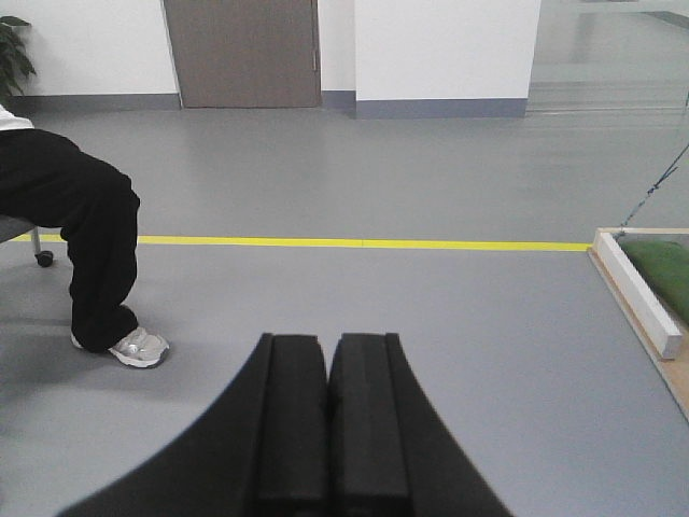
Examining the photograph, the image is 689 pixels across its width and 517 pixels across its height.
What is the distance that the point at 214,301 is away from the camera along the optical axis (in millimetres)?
1639

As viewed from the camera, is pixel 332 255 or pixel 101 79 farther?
pixel 101 79

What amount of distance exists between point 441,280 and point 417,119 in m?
1.626

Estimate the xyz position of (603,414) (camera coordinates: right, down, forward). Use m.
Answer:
(0.603, 0.403, 1.195)

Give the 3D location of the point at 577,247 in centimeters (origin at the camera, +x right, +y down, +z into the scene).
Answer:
(82.5, 4.7, 180.5)

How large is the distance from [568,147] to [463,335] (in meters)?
1.526

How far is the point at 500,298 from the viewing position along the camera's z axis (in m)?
1.577

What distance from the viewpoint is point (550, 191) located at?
2.176 m

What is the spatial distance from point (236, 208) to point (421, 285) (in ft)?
2.963

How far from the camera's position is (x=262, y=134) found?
2.982 metres

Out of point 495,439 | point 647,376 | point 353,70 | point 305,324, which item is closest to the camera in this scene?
point 495,439

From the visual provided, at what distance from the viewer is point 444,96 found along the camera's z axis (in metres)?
3.011

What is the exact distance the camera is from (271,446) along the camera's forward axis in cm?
9.5

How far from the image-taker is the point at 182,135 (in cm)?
304.1

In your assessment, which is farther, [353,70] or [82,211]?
[353,70]

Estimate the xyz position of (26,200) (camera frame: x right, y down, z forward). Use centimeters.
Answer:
(-67.8, -7.2, 118.7)

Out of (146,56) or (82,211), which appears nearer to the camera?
(82,211)

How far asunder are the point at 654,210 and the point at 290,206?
1388 millimetres

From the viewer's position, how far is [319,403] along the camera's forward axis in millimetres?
109

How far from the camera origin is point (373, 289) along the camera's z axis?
164.8 centimetres

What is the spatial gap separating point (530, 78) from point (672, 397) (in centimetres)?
222.8

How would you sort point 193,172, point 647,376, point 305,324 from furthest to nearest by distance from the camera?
point 193,172, point 305,324, point 647,376

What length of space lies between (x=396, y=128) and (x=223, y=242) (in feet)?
4.531
